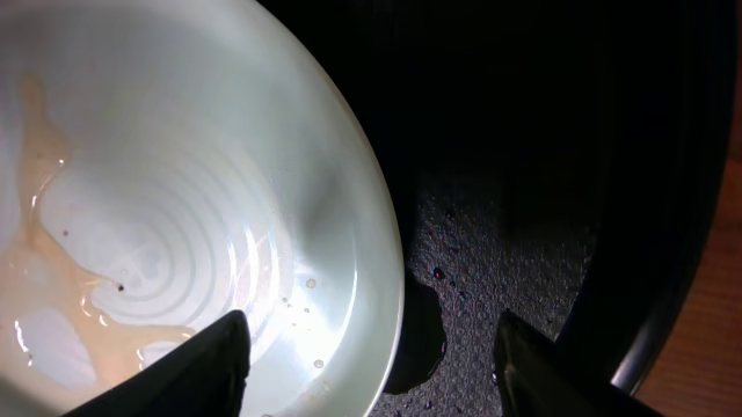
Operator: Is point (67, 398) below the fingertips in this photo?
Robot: Yes
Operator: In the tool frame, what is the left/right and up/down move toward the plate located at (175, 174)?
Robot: Left: 5.7 cm, up: 3.4 cm
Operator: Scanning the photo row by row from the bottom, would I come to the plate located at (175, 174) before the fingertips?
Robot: No
